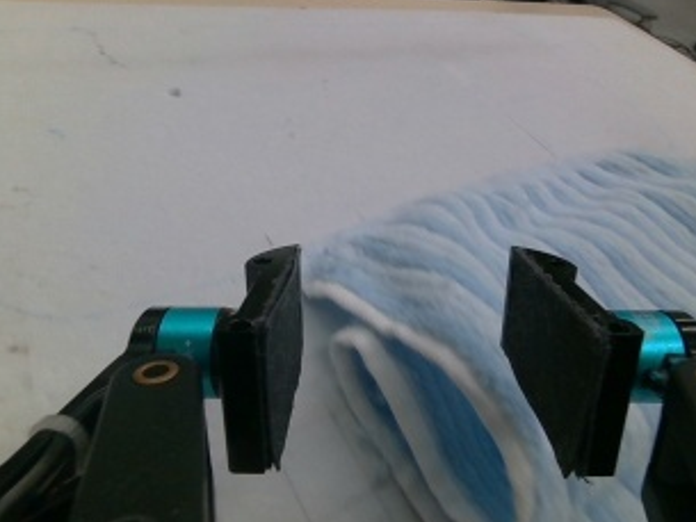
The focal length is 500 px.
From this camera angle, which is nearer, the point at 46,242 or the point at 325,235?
the point at 46,242

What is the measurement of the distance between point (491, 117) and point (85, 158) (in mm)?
224

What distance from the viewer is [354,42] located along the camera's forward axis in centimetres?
32.6

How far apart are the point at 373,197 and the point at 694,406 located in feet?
0.556

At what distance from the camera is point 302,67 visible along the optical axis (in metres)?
0.284

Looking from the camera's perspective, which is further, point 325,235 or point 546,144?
point 546,144

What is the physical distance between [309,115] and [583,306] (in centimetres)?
20.0

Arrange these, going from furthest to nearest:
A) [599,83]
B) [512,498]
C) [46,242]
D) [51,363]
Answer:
[599,83] → [46,242] → [51,363] → [512,498]

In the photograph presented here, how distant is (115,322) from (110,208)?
5.0 cm

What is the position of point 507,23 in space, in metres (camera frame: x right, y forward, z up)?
(0.141, 0.432, 0.209)

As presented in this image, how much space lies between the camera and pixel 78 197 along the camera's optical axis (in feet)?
0.584

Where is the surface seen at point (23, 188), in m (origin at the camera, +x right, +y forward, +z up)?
(-0.114, 0.175, 0.026)

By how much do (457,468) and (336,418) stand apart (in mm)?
39

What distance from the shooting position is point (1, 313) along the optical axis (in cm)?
14.2

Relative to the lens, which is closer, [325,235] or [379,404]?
[379,404]

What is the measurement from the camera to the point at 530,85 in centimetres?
35.1

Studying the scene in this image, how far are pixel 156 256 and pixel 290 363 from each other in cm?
10.0

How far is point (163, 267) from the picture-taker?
0.166 metres

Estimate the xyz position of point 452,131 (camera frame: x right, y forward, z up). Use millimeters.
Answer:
(59, 278, 73)

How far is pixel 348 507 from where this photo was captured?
0.129 metres

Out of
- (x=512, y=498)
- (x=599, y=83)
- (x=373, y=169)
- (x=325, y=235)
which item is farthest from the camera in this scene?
(x=599, y=83)

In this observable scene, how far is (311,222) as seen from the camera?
0.200m

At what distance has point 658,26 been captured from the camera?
296.1 cm
